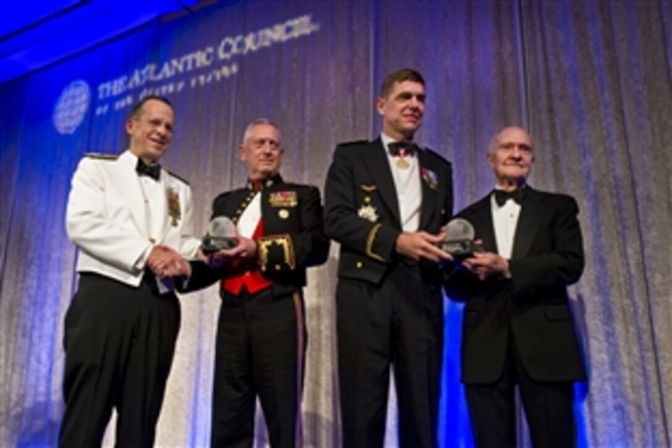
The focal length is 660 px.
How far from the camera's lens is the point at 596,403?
300 cm

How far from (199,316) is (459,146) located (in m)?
2.03

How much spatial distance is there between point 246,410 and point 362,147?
1.08 m

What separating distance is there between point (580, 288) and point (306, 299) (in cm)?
155

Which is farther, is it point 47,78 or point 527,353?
point 47,78

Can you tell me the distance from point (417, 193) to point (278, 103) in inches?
88.4

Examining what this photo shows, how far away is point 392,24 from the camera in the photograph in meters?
4.00

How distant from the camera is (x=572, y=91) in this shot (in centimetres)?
336

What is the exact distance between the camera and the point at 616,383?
2980 millimetres

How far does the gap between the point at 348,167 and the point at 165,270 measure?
0.74m

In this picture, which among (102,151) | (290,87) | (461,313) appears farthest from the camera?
(102,151)

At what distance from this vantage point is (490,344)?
2.30m

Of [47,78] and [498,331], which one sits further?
[47,78]

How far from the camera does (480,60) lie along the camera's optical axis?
368 cm

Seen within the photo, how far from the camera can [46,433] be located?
4898 mm

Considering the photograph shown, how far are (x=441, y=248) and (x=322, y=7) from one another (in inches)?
109

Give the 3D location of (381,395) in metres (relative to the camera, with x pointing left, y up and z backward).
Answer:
(-0.15, -0.55, -2.10)

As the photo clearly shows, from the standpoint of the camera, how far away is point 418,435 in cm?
205

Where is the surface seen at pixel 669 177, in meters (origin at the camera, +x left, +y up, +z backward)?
(-1.54, 0.21, -3.04)

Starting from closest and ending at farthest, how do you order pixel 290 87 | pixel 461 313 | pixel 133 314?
pixel 133 314
pixel 461 313
pixel 290 87

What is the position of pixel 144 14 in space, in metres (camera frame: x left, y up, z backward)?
(1.51, 1.64, -5.15)

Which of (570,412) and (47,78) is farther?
(47,78)

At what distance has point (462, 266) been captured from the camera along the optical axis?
224 cm
